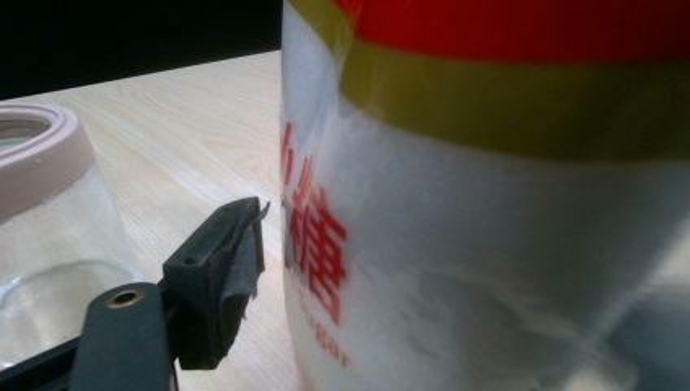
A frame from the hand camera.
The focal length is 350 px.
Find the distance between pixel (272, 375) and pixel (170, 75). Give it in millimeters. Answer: It's about 495 millimeters.
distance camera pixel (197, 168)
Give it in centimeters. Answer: Depth: 29.7 centimeters.
